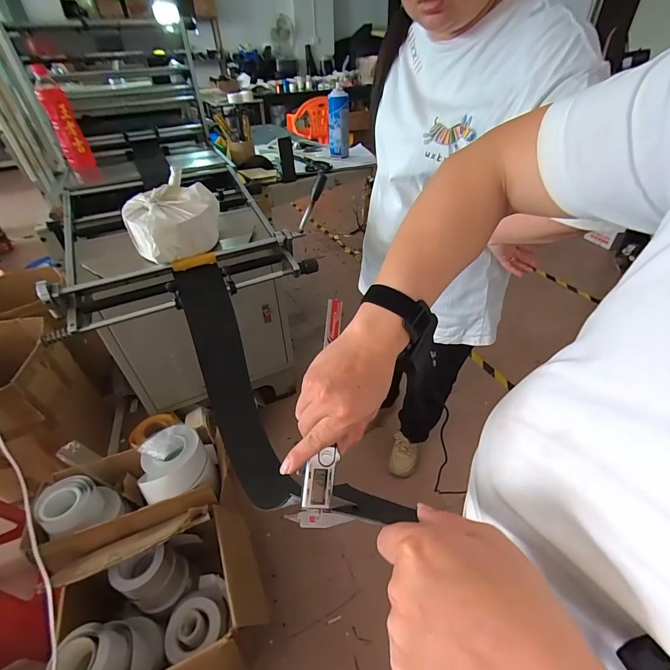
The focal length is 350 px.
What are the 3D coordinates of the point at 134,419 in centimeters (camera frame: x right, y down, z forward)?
(-91.2, 38.4, 157.3)

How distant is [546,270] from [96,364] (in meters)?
2.557

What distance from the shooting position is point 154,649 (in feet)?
2.627

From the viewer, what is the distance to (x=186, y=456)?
3.001 ft

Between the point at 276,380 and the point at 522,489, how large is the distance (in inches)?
52.00

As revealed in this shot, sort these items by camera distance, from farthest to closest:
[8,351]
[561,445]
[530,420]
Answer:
1. [8,351]
2. [530,420]
3. [561,445]

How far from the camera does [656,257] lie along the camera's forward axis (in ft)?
0.726

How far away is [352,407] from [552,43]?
1.887 feet

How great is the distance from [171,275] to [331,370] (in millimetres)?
456

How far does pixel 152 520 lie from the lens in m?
0.899

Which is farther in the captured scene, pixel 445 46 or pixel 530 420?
pixel 445 46

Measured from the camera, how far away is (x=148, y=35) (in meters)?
0.959

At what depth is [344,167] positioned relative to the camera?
1083 millimetres

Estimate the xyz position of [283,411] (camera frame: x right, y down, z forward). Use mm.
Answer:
(-231, 339, 1544)

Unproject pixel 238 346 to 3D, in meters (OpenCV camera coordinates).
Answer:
(-0.181, 0.022, 0.653)

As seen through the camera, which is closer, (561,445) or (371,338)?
(561,445)

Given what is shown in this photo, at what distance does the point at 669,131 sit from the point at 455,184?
0.462 feet

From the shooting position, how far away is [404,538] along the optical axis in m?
0.203

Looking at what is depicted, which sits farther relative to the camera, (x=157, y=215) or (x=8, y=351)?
(x=8, y=351)

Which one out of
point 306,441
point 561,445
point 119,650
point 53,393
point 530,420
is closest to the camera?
point 561,445

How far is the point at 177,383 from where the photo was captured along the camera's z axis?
48.71 inches

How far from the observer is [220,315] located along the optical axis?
631mm

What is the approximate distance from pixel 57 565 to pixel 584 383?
1.150 m
